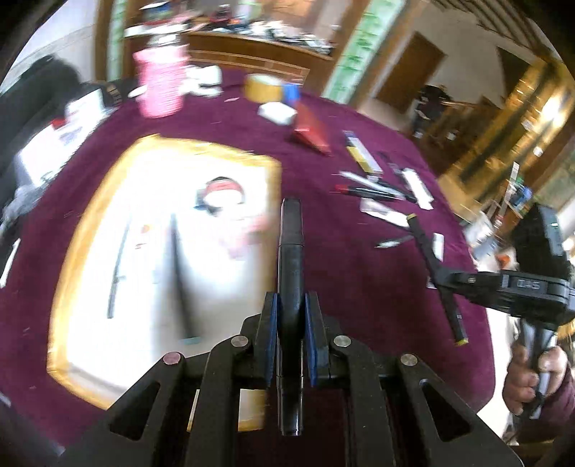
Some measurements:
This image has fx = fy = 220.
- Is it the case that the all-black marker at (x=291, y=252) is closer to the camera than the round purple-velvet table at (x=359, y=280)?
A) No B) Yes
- B
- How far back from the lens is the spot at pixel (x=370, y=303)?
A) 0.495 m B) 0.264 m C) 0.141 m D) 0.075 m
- B
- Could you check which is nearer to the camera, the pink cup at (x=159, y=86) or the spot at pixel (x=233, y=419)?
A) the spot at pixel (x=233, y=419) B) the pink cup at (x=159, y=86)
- A
